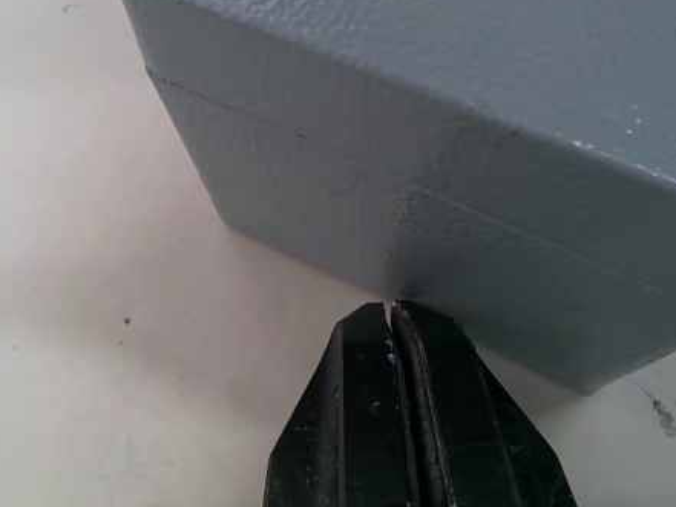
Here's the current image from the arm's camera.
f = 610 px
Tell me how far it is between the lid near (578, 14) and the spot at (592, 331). ~38 millimetres
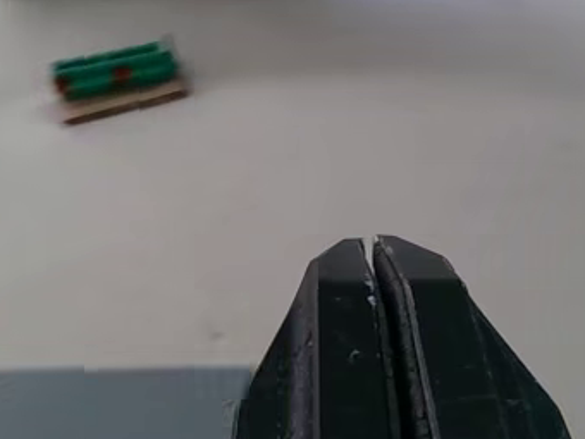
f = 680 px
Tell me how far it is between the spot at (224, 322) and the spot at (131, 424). ~79 millimetres
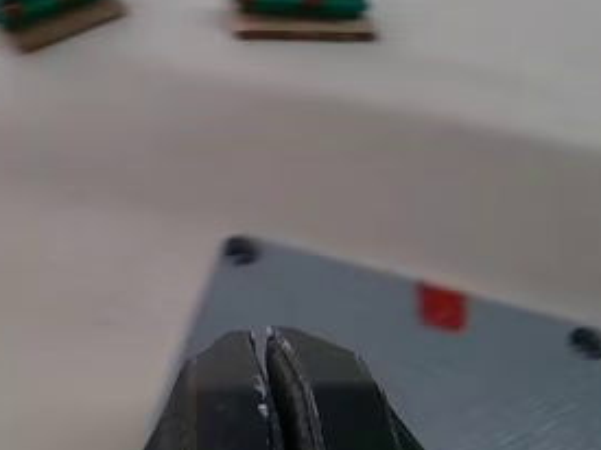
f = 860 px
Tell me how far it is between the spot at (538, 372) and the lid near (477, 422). ~16 millimetres
